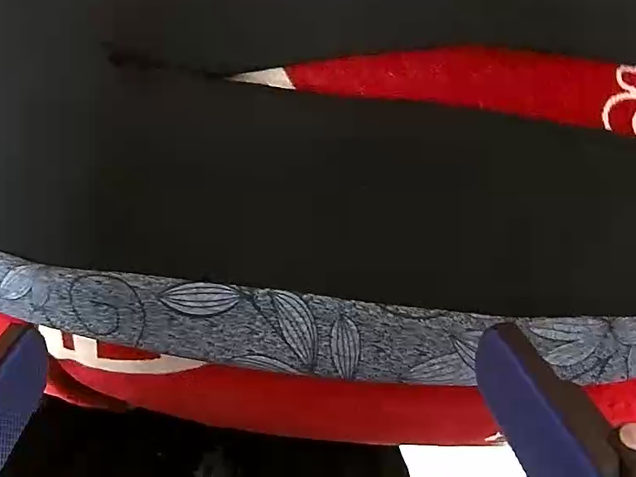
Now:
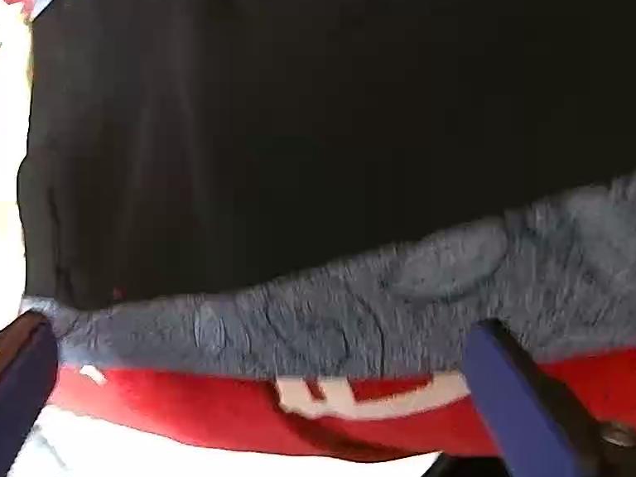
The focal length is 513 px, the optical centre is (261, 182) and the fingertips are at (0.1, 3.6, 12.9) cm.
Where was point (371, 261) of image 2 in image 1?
[154, 281]
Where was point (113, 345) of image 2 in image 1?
out of view
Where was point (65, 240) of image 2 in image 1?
out of view
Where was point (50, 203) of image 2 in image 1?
out of view
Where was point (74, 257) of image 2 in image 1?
out of view
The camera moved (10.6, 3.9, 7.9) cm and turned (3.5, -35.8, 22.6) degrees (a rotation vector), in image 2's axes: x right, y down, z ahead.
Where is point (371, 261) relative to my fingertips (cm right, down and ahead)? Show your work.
In image 1: (154, 281)
Lens distortion: small
Without the rotation = (154, 281) rotated by (-3.5, 35.8, -22.6) degrees = (543, 294)
Parallax in x = 543 - 371 = 172 px
Pixels from centre = 543 - 261 = 282 px
Depth = (focal length * move right - pixels from centre * move ahead) / parallax = (513 * 10.6 - 282 * 7.9) / 172 = (5437.8 - 2227.8) / 172 = 3210 / 172 = 18.7 cm
Right of the camera ≈ 4.1 cm
Down from the camera ≈ 3.0 cm
Offset = (right, down, depth) - fingertips = (4.1, 3.0, 18.7) - (0.1, 3.6, 12.9) = (4.0, -0.6, 5.8) cm
Would closing now pinch that exact spot? no
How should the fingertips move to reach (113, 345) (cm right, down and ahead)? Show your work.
In image 1: out of view, so can't triangulate
Estimated depth ≈ 28.5 cm
Right of the camera ≈ -8.8 cm
Down from the camera ≈ 9.7 cm
Offset = (right, down, depth) - fingertips = (-8.8, 9.7, 28.5) - (0.1, 3.6, 12.9) = (-8.9, 6.1, 15.6) cm
Would closing now pinch that exact spot? no
